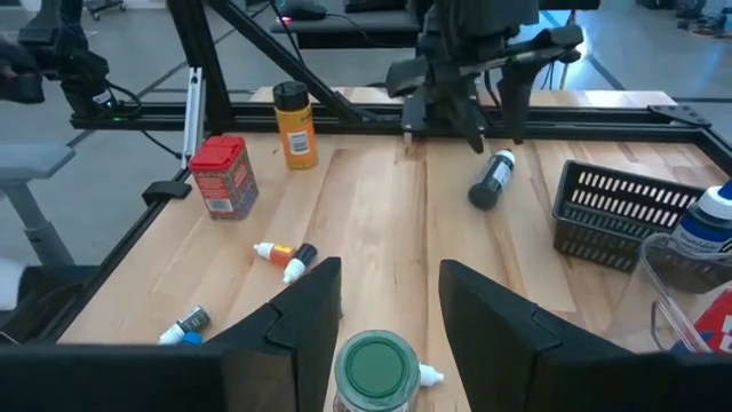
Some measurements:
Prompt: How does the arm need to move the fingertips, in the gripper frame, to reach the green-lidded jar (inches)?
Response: To bring the fingertips to the green-lidded jar, the gripper must move 0 inches to the left, 4 inches down and 2 inches forward.

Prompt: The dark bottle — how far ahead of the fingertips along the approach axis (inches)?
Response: Along the gripper's pointing direction, the dark bottle lies ahead of the fingertips by 13 inches.

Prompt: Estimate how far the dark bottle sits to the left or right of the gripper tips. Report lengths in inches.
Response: The left/right gap between the gripper fingers and the dark bottle measures 6 inches to the right.

